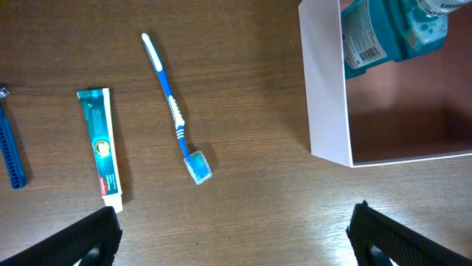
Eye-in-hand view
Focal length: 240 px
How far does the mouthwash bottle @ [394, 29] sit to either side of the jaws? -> right by 12.8 centimetres
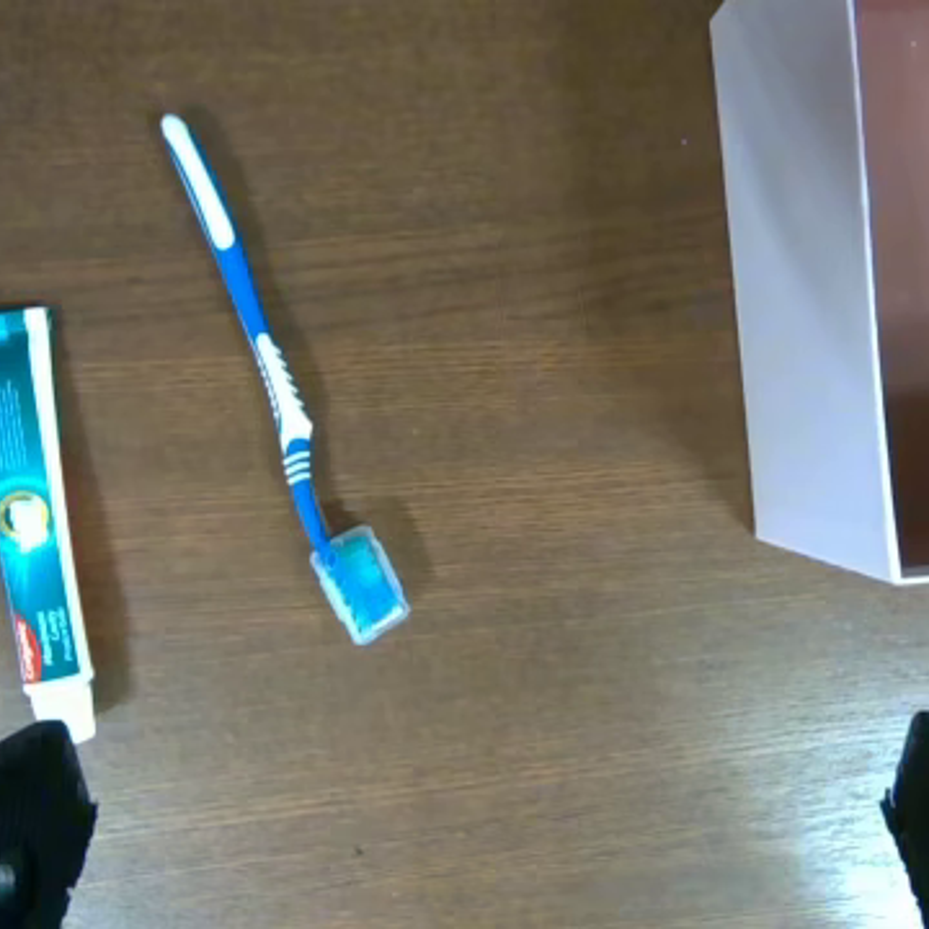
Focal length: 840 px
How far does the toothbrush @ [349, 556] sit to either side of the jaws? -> left by 5.0 centimetres
